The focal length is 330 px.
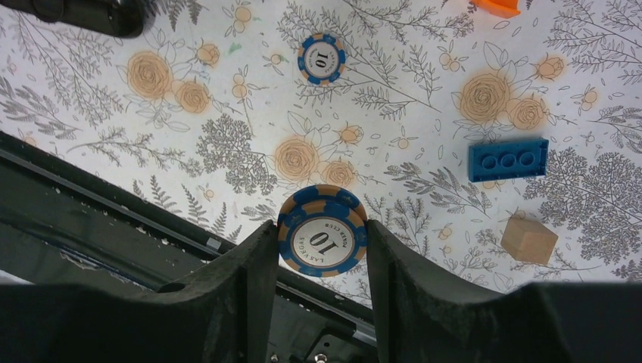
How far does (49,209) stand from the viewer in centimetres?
32.6

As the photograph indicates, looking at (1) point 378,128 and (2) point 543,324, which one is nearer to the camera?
(2) point 543,324

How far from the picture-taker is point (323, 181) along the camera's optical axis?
308mm

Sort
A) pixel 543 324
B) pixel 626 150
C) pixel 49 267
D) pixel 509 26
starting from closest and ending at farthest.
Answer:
pixel 543 324 < pixel 509 26 < pixel 626 150 < pixel 49 267

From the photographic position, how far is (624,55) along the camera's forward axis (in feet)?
0.864

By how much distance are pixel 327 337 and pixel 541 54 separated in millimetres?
337

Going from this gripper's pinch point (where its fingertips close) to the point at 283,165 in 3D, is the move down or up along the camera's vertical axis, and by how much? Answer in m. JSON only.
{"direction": "up", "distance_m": 0.037}

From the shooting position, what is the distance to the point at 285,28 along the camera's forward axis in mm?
267

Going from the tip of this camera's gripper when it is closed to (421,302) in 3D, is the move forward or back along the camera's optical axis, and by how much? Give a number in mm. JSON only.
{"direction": "back", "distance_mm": 86}

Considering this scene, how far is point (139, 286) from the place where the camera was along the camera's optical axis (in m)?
0.348

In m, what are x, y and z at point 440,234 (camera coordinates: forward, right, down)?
(0.320, 0.114, 0.048)

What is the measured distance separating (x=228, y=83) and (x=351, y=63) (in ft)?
0.352

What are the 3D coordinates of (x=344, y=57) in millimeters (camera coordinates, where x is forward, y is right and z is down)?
(270, 17, -105)

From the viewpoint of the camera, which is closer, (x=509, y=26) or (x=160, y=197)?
(x=509, y=26)

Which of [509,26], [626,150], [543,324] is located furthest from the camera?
[626,150]

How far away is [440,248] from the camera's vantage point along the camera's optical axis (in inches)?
12.80

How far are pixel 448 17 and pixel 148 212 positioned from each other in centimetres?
32.8

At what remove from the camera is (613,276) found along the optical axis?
32.7 centimetres

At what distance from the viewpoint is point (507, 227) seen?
0.311 metres

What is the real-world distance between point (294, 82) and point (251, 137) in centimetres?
6.2

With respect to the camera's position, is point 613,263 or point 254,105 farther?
point 613,263

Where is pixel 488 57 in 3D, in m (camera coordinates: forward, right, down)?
(0.268, 0.136, -0.106)

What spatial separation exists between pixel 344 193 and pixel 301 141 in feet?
0.549

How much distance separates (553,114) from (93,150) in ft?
1.373

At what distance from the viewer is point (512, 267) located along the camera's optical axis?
1.078 ft

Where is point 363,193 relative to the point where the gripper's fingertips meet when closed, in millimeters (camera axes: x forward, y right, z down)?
(161, 38, -10)

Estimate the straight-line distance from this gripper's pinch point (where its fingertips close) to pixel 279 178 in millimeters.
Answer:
166
